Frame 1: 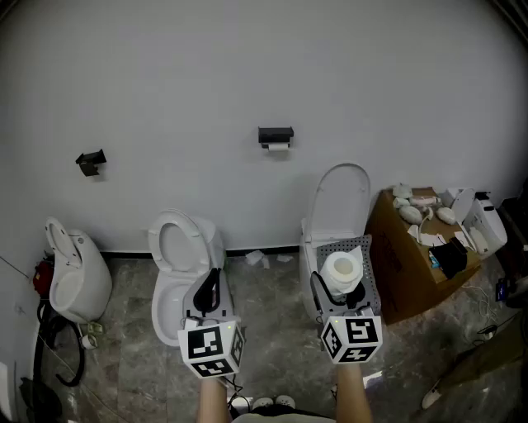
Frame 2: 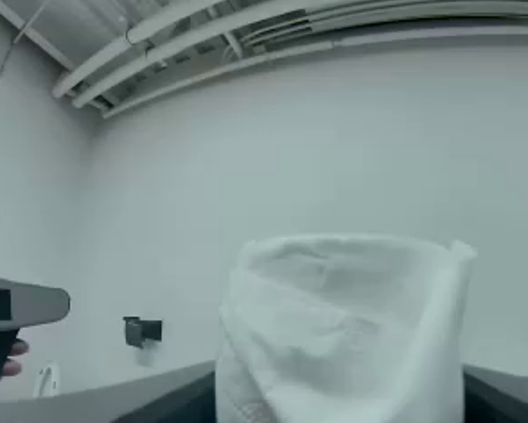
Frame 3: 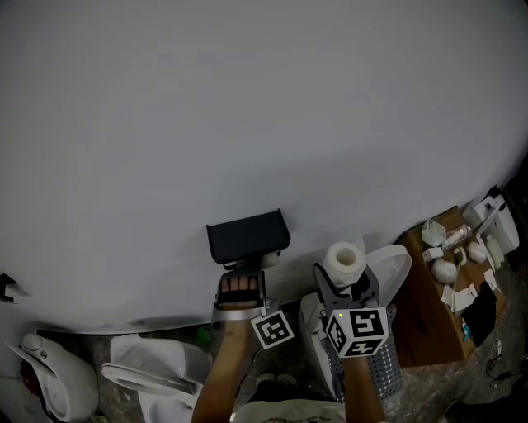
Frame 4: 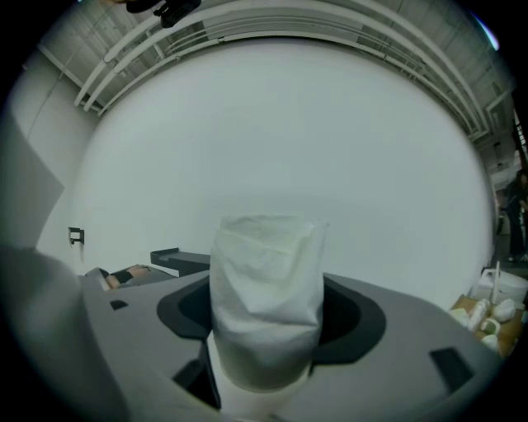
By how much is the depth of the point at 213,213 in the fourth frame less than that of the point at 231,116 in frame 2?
4.1 feet
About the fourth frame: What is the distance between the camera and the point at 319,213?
~0.9 feet
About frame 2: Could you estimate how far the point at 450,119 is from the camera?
~3.1 feet
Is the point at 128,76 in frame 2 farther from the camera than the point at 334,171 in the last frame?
yes
